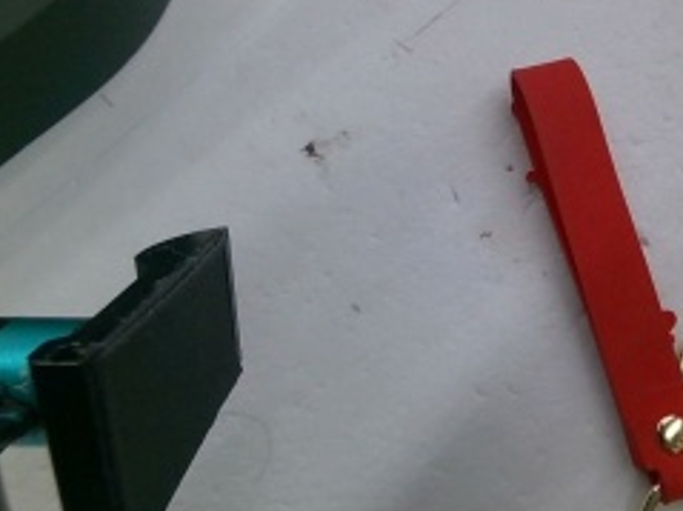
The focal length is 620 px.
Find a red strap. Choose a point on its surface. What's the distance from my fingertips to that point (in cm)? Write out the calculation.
Where the fingertips would meet: pixel (476, 272), depth ≈ 11.4 cm
Red strap: pixel (601, 261), depth ≈ 14.6 cm
Ahead = object depth - fingertip depth = 14.6 - 11.4 = 3.2 cm
Right of the fingertips ≈ 3.2 cm
Down from the fingertips ≈ 0.0 cm
Distance = √(ahead² + right² + down²) = √(3.2² + 3.2² + 0.0²) = 4.5 cm
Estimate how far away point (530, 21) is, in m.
0.18
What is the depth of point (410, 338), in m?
0.15
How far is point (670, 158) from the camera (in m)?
0.17
